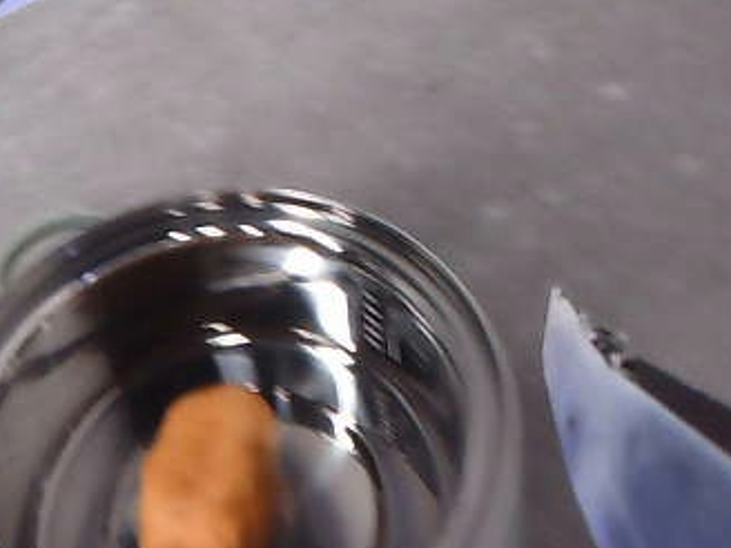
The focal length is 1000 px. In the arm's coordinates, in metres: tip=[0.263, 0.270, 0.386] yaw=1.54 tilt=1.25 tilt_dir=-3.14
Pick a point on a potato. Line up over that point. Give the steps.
Potato: at (206, 495)
Spot straight below the gripper: below the picture
Error right in the picture: about -0.034 m
Error up in the picture: about 0.138 m
Picture right, in the arm's axes = (cos(yaw), sin(yaw)) = (cos(1.54), sin(1.54)) = (0.031, 1.000)
Picture up, in the arm's axes = (-sin(yaw), cos(yaw)) = (-1.000, 0.031)
Move = error right * picture right + error up * picture up = -0.034 * (0.031, 1.000) + 0.138 * (-1.000, 0.031) = (-0.139, -0.030) m
New position = tip + move = (0.263, 0.270) + (-0.139, -0.030) = (0.124, 0.240) m
Distance to move = sqrt((-0.139)^2 + (-0.030)^2) = 0.142 m
Lined up before moving (within 0.02 m)? 0.142 >= 0.02, so no
